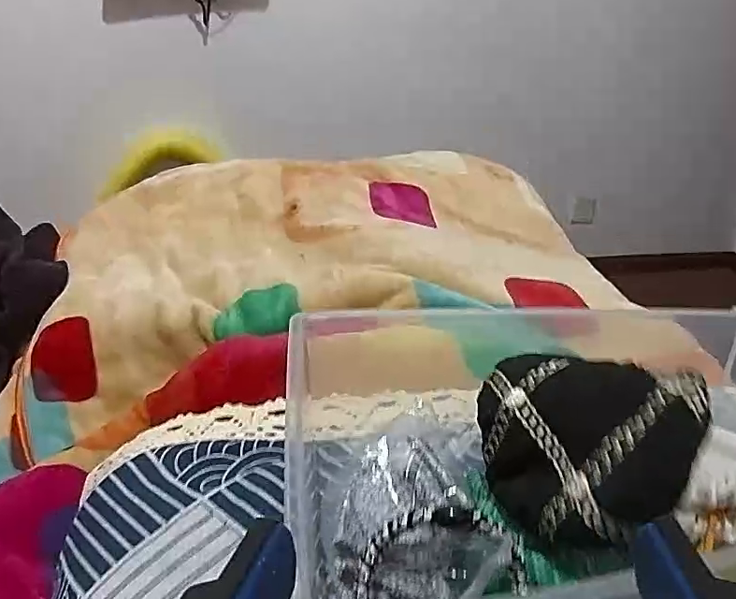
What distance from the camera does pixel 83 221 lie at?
726mm

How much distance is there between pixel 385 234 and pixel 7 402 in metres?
0.46

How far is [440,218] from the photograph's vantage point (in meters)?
0.75

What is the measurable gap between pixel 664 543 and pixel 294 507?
0.10 meters

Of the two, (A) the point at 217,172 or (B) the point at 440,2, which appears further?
(B) the point at 440,2

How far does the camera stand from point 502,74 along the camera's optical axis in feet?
5.01

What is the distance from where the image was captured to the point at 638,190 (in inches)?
72.02

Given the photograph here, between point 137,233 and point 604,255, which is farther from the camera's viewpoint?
point 604,255

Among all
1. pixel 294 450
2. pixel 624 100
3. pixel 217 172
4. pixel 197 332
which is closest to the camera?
pixel 294 450

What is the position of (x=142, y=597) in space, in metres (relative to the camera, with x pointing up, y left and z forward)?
(-0.113, 0.095, 0.195)

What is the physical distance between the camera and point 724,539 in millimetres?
173

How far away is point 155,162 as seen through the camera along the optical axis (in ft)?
4.48

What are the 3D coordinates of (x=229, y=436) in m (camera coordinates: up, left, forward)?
(-0.070, 0.075, 0.295)

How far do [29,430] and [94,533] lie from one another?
31.2cm

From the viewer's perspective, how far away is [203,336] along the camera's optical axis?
561 millimetres

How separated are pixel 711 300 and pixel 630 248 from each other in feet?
1.17

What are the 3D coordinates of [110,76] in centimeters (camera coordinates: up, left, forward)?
(56.3, 65.3, 125.7)

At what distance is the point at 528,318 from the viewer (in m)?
0.27

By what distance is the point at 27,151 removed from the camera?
1265 millimetres

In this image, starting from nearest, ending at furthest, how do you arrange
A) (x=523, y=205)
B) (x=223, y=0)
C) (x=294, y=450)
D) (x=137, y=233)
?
(x=294, y=450) < (x=137, y=233) < (x=523, y=205) < (x=223, y=0)

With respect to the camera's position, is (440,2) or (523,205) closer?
(523,205)

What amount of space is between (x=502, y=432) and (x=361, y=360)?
3.39 inches

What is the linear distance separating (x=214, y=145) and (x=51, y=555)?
3.994ft
